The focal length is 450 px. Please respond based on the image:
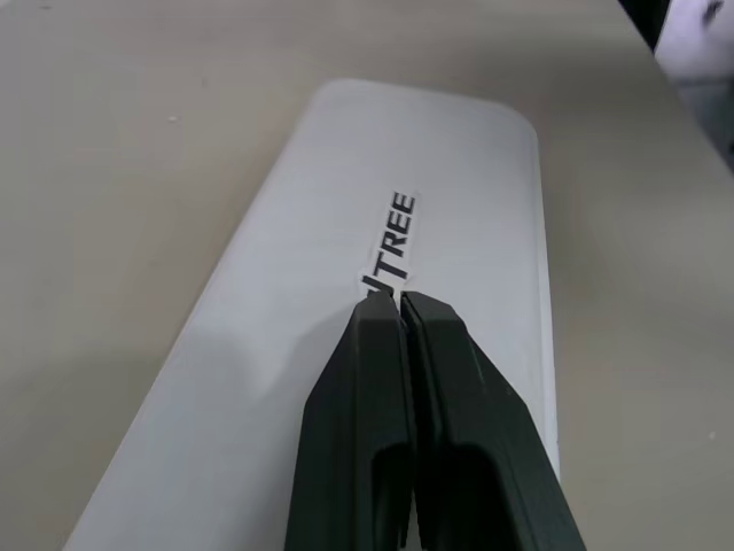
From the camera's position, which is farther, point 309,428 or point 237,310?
point 237,310

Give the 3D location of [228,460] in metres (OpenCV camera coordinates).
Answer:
(-0.026, 0.035, 0.086)

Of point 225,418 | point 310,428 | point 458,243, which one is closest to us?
point 310,428

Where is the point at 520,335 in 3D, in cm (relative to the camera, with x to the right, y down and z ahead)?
(3.5, 1.4, 10.5)

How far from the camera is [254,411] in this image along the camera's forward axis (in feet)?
0.30

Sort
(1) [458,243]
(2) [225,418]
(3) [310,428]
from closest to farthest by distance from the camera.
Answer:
(3) [310,428] → (2) [225,418] → (1) [458,243]

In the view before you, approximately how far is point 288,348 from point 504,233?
2.62 inches

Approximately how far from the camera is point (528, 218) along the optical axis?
5.13 inches

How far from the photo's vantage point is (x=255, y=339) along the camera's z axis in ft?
0.34

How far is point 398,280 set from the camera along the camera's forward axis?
11.3 centimetres

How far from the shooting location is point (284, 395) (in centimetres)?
9.3

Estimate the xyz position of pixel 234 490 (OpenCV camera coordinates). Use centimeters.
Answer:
(-2.4, 3.9, 8.2)

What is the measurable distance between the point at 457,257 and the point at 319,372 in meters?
0.05

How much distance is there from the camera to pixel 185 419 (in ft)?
0.30

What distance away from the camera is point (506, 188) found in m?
0.14

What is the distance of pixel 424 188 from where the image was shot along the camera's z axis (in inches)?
5.29

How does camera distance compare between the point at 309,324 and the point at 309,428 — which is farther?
the point at 309,324

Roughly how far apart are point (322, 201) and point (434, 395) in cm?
7.9

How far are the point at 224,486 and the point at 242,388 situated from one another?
1.9cm

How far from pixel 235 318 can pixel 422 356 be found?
0.178 feet

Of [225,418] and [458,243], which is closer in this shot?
[225,418]

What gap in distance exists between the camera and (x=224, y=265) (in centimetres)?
11.9

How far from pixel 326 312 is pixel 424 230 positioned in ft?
0.12
